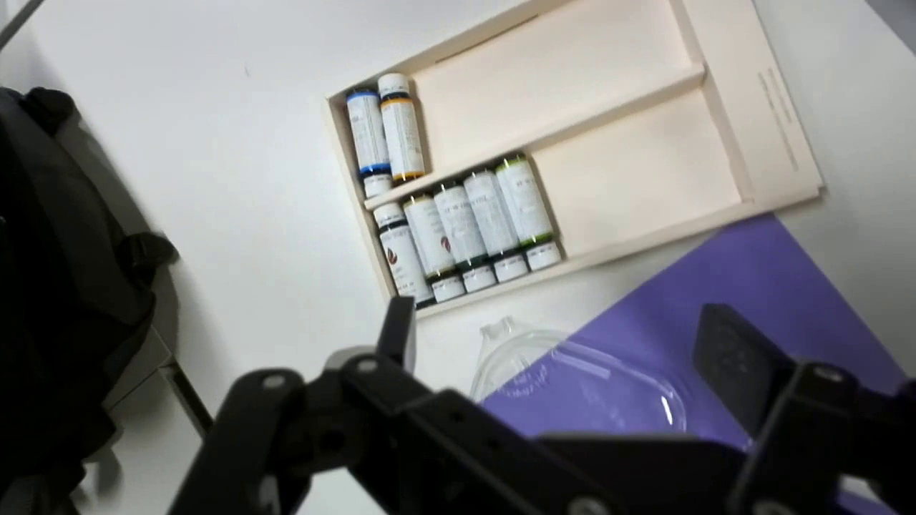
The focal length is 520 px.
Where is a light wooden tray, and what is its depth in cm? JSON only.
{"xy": [625, 86], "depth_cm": 35.8}
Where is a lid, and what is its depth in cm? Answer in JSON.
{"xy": [392, 83], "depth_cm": 38.4}
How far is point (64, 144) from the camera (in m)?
0.488
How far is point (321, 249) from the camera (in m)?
0.422
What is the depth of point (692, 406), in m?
0.356
